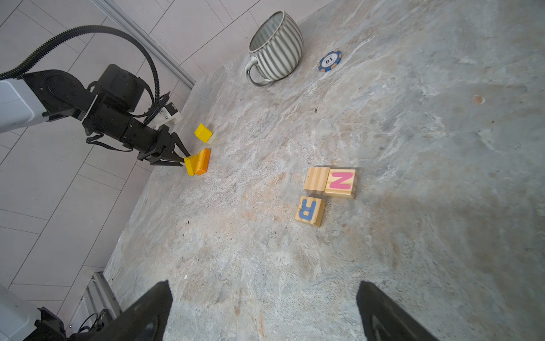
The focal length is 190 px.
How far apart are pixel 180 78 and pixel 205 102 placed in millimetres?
264

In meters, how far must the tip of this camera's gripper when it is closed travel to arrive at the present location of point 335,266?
0.14

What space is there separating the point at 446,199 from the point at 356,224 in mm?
78

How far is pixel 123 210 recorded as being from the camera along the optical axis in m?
0.67

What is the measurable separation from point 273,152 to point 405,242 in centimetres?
21.7

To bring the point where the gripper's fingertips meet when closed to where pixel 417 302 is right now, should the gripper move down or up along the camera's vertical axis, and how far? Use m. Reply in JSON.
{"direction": "down", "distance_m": 0.039}

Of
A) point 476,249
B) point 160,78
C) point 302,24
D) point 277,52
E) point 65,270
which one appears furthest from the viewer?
point 160,78

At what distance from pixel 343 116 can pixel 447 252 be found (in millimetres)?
184

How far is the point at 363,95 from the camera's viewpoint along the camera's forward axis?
0.27 m

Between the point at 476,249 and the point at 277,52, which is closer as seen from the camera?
the point at 476,249

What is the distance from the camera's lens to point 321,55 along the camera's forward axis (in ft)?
1.17

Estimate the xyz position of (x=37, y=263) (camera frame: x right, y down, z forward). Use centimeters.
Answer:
(-64.5, 21.1, 54.5)

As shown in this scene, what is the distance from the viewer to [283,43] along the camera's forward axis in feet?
1.11

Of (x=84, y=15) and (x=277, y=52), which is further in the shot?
(x=84, y=15)

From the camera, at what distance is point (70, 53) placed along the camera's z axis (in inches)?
22.75

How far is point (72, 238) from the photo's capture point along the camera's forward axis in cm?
59.2

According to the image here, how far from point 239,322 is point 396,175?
0.25 meters

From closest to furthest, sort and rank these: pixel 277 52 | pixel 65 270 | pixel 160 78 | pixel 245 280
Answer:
pixel 245 280 → pixel 277 52 → pixel 65 270 → pixel 160 78

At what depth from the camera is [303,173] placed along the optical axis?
27.5 centimetres

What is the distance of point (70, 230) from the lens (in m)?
0.59

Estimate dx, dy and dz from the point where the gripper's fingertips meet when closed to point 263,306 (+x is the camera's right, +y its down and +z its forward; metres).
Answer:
(0.003, 0.089, 0.139)

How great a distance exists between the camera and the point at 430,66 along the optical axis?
224 millimetres

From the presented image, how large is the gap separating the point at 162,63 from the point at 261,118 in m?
0.60

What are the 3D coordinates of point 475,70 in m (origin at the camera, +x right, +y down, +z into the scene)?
(0.217, -0.108, 0.195)

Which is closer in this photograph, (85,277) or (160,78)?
(85,277)

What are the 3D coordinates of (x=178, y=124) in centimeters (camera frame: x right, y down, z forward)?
(-30.6, -20.2, 69.8)

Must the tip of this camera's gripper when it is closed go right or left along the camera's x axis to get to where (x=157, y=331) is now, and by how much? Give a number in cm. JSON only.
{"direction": "left", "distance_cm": 4.4}
